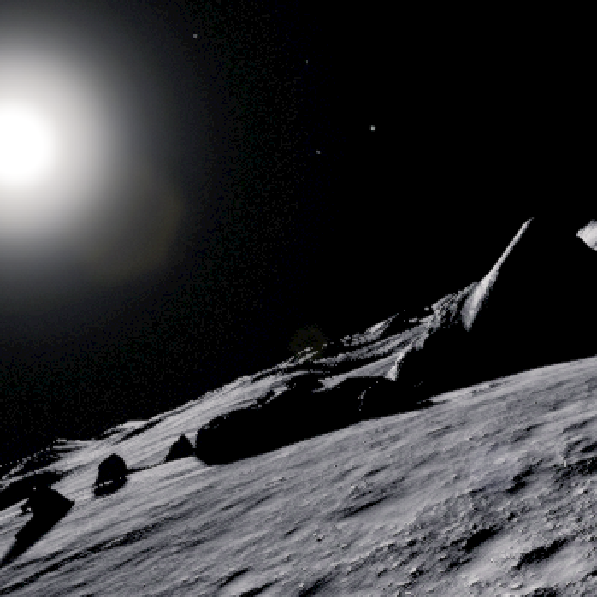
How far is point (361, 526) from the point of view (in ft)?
26.1

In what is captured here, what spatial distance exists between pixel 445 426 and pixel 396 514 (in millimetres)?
4935

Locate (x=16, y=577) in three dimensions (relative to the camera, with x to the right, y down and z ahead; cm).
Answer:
(-746, 757, 1490)

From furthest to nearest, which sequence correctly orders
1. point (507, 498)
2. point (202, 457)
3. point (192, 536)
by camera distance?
point (202, 457) → point (192, 536) → point (507, 498)

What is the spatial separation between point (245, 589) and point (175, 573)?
2.66 m

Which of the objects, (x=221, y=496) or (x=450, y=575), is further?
(x=221, y=496)

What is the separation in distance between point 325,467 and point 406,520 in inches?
225

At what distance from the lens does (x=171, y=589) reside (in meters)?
8.82

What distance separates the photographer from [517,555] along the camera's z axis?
16.9 ft

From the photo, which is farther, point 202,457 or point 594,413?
point 202,457

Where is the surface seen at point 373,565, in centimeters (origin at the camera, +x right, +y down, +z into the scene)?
(93, 338, 637)

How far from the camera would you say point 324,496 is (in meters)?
10.4

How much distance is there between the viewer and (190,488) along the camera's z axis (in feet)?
57.7

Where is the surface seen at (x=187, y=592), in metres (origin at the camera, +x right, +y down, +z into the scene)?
(-1.76, 4.69, 8.34)

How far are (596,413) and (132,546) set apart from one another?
10.8 metres

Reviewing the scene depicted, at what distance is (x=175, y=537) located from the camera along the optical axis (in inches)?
475

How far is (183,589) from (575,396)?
8.54 m

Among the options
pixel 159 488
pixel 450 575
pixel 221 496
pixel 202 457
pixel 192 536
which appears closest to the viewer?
pixel 450 575

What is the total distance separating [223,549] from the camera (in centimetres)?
974

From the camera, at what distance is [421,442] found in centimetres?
1163

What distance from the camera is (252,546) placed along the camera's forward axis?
924cm

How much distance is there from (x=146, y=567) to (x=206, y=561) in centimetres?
199

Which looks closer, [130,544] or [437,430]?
[437,430]
